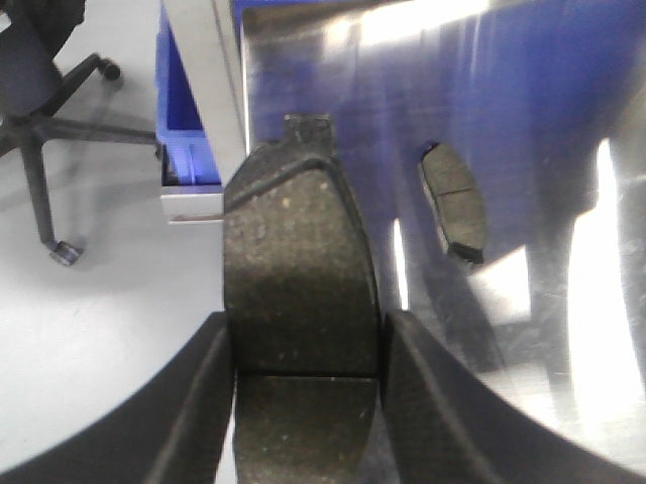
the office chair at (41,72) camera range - 90.2cm
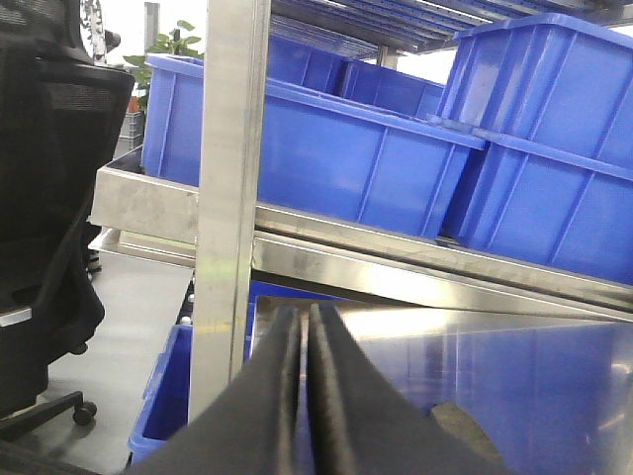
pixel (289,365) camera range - 9.1cm
